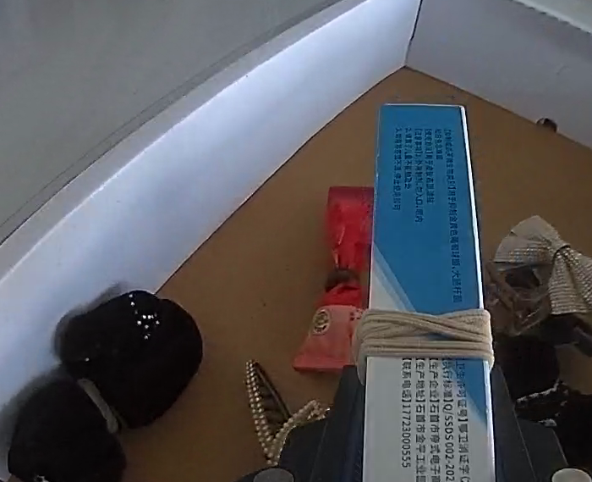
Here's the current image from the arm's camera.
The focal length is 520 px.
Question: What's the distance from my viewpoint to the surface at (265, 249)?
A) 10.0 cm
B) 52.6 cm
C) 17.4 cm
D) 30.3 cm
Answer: D

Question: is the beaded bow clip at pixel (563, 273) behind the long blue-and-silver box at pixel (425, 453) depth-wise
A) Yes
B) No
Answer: A

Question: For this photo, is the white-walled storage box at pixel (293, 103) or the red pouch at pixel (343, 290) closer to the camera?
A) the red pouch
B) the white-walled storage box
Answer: A

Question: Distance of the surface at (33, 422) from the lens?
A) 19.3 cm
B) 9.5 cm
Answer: A

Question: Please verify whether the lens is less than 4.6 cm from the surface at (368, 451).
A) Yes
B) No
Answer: B

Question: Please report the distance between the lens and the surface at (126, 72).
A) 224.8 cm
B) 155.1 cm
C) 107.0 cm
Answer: B

